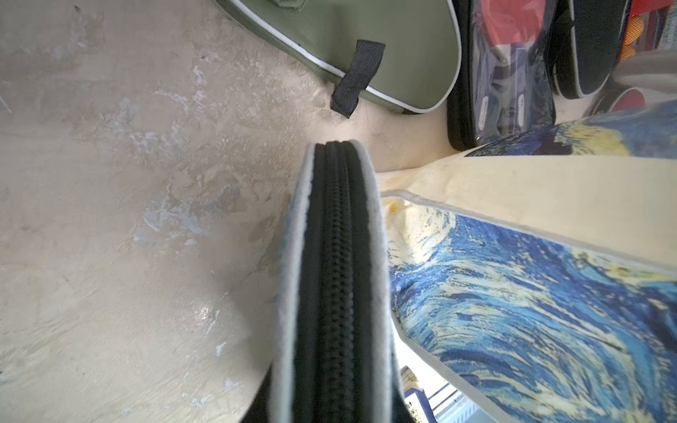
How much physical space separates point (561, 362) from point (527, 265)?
2.40 inches

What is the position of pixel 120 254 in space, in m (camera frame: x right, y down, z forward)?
(-0.146, 0.033, 0.167)

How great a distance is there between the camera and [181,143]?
0.17 metres

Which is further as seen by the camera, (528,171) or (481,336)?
(481,336)

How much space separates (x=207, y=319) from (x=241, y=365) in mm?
60

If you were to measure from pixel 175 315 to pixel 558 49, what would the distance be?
52.0 cm

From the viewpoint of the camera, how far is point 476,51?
0.24 metres

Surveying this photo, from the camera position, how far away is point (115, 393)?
0.602 ft

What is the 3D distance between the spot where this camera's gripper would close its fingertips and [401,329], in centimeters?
18.4

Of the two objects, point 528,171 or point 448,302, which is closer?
point 528,171

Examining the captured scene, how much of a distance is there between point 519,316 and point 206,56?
0.28 metres

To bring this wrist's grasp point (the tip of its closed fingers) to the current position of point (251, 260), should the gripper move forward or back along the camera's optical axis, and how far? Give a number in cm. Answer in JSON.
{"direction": "forward", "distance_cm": 11.4}

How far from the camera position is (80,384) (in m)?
0.17

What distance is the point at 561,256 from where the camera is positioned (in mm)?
137

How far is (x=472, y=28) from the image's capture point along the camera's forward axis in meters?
0.24

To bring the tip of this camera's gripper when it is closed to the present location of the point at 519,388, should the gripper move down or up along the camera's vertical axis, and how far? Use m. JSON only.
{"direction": "down", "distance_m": 0.074}

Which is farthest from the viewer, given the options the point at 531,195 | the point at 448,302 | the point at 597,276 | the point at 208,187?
the point at 448,302

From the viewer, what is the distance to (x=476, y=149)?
0.22m

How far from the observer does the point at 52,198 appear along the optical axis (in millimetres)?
146

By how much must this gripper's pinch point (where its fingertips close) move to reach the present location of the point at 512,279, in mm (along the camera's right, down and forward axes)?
(129, -2, 70)

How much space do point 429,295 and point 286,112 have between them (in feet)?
0.66

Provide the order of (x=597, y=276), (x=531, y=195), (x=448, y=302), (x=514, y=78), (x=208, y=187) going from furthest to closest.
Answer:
(x=514, y=78), (x=448, y=302), (x=208, y=187), (x=531, y=195), (x=597, y=276)

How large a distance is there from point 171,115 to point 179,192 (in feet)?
0.17

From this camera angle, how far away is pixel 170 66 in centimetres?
15.8

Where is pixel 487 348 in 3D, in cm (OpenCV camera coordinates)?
(12.8, 10.7, 18.9)

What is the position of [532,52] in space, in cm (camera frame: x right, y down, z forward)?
(24.5, -17.1, 28.2)

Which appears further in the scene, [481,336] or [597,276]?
[481,336]
